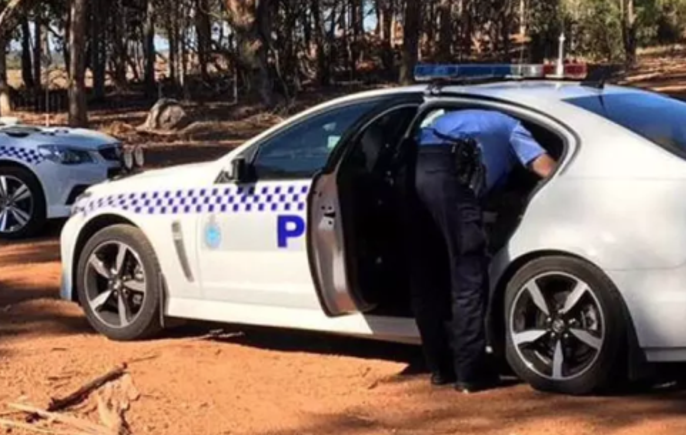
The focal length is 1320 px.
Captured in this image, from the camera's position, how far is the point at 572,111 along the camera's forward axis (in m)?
6.48

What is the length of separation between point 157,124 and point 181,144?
3999 mm

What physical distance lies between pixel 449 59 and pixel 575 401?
38276mm

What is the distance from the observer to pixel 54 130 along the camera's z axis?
12423 millimetres

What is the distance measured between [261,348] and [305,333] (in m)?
0.39

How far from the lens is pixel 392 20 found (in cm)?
6450

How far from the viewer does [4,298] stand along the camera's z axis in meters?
9.09

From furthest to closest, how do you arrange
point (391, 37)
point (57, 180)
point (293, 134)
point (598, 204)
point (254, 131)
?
point (391, 37), point (254, 131), point (57, 180), point (293, 134), point (598, 204)

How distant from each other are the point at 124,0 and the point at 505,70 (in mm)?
43075

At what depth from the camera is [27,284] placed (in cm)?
958

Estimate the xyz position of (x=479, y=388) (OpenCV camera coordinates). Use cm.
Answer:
(66, 83, 653)

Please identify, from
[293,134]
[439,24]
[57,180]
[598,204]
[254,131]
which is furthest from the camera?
[439,24]

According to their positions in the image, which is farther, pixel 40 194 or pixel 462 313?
pixel 40 194

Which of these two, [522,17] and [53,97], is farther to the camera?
[522,17]

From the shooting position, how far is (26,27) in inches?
1839

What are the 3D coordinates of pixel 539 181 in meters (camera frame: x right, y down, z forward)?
(0.93, -0.17, 6.36)

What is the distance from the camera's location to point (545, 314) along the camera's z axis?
20.5ft

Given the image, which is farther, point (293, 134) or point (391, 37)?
point (391, 37)

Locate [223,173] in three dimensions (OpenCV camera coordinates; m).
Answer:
(-0.67, -0.25, 7.31)

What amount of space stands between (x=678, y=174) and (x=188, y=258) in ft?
9.13

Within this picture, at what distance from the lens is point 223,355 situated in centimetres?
739

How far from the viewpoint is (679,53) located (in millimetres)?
56945

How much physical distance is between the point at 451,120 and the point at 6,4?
56.2 feet
